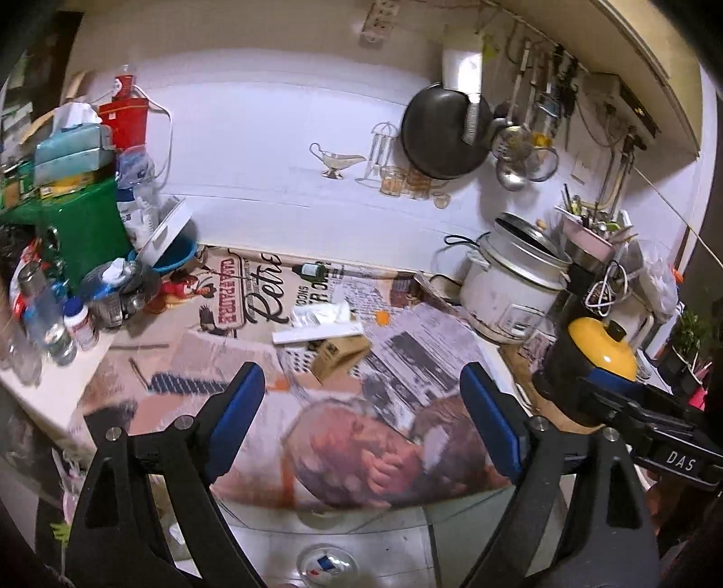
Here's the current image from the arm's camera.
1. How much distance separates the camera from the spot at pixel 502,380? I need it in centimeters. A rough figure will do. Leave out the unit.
54
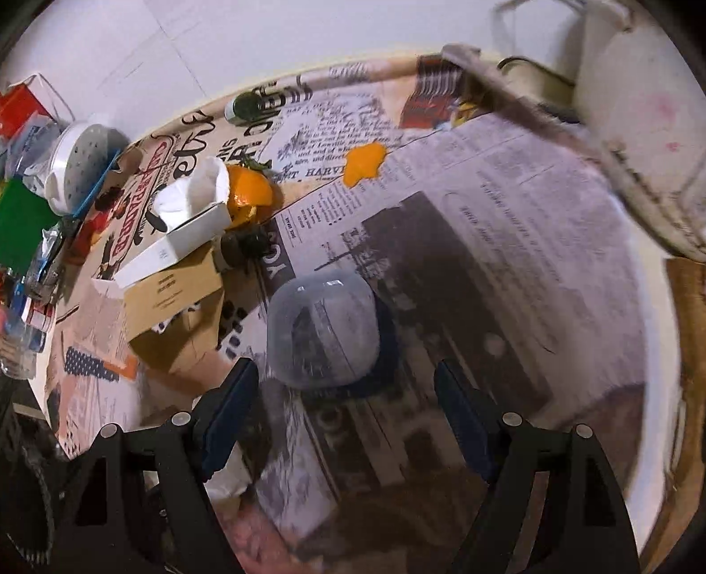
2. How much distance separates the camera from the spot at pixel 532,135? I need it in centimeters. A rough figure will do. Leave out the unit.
20
